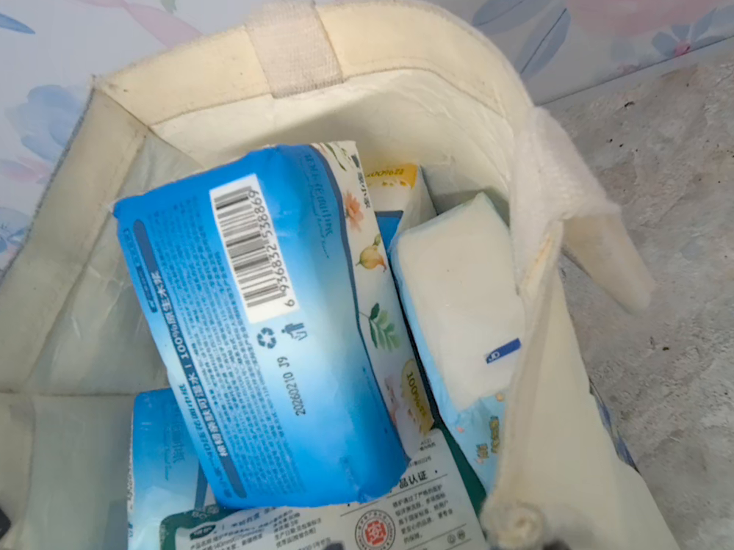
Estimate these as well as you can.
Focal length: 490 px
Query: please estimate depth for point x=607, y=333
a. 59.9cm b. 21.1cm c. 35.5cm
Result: c
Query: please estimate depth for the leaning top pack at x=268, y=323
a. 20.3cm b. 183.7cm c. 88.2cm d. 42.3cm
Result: a
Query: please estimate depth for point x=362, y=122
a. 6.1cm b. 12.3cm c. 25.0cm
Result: c
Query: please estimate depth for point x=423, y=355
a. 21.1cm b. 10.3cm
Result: a
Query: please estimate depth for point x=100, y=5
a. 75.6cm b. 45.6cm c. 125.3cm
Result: b
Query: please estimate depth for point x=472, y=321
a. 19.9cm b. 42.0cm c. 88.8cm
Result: a
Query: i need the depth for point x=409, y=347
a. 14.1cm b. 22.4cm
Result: b
